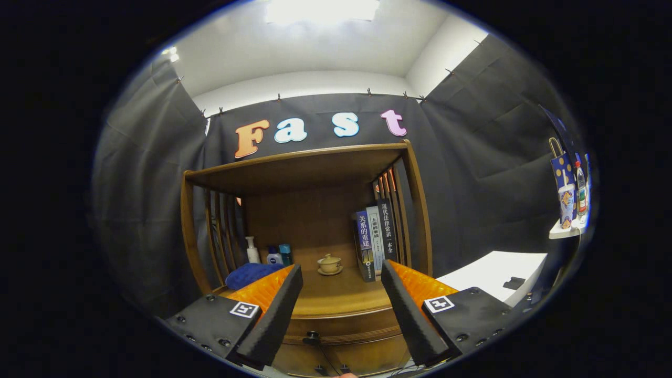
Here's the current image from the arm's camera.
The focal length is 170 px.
The depth at the spot at pixel column 412, row 124 is 1.42 metres.
The spot at pixel column 349, row 231 is at a depth of 0.65 metres.
The image puts the spot at pixel column 447, row 136 at a depth of 1.28 metres.
From the camera's viewpoint, the farther of the spot at pixel column 315, row 187 and the spot at pixel column 390, row 229 is the spot at pixel column 315, row 187.
